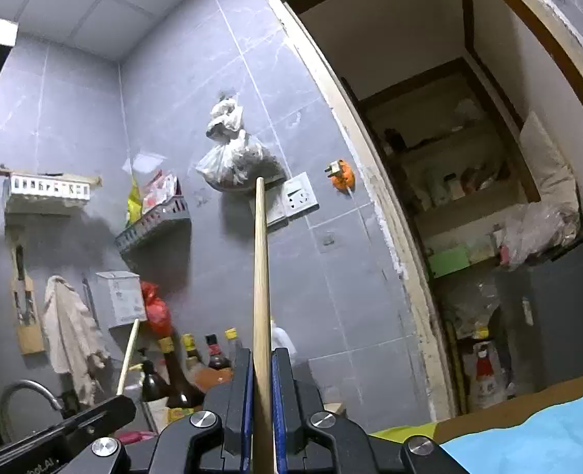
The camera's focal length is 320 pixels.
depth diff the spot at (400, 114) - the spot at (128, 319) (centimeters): 115.5
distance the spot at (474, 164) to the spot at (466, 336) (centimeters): 102.8
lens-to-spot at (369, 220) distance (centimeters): 69.2
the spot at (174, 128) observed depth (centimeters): 98.3
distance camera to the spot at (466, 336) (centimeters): 158.3
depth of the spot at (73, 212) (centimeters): 78.5
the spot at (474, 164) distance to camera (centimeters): 171.3
